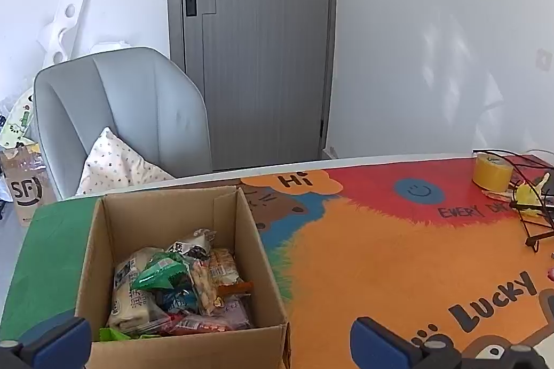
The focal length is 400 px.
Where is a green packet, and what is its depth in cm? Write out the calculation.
Position in the image: (166, 270)
Opposite edges: (159, 251), (159, 288)
Apparent span = 288 - 251 = 37 px
Real span ≈ 3.3 cm
Distance from the camera = focal length · real span / apparent span = 400 · 3.3 / 37 = 35.7 cm
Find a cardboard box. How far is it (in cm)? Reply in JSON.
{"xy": [220, 363], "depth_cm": 27.5}
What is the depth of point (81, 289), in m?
0.291
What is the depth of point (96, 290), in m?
0.330
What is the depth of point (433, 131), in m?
1.283
